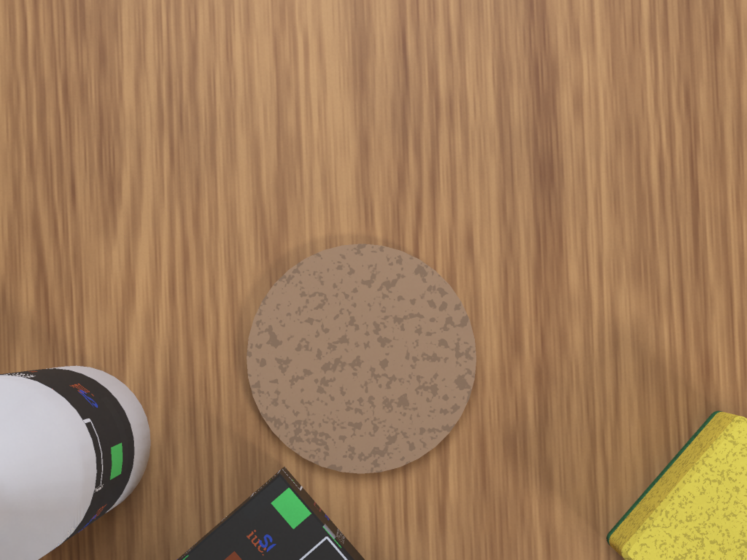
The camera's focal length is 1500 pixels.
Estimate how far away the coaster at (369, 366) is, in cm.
58.3
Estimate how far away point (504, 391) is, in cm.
58.9
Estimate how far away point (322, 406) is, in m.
0.585
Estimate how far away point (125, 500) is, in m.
0.588
